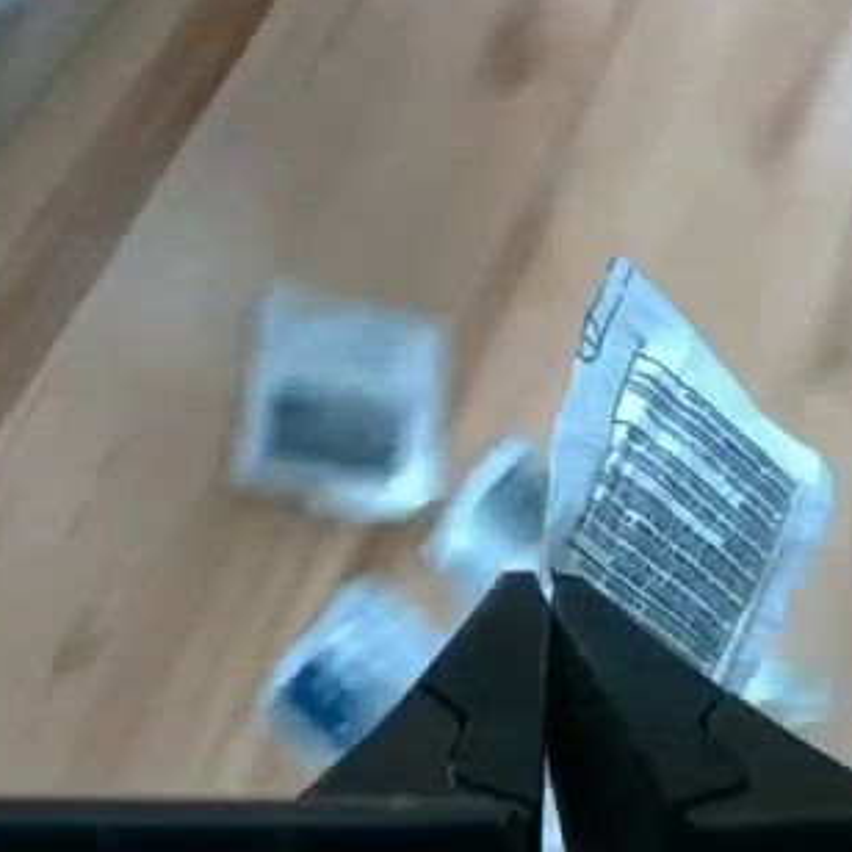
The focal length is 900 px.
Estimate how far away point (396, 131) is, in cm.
25.4
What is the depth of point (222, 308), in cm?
22.4
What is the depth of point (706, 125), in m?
0.32
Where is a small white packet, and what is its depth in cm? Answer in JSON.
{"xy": [344, 394], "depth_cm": 23.5}
